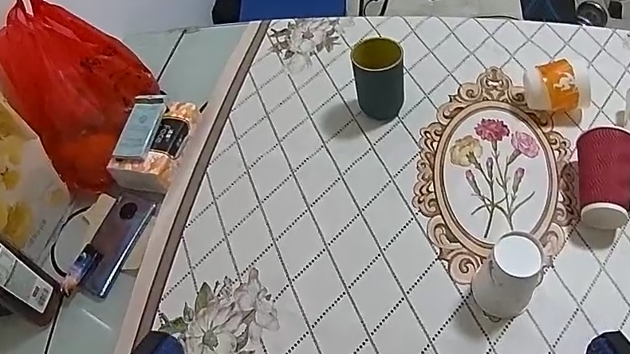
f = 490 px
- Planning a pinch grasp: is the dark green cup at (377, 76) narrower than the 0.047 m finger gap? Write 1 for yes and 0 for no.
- 0
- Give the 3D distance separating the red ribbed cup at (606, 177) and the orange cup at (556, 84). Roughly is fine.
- 0.17 m
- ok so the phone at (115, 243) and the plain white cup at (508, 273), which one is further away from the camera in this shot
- the phone
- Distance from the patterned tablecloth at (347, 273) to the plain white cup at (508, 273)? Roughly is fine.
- 0.20 m
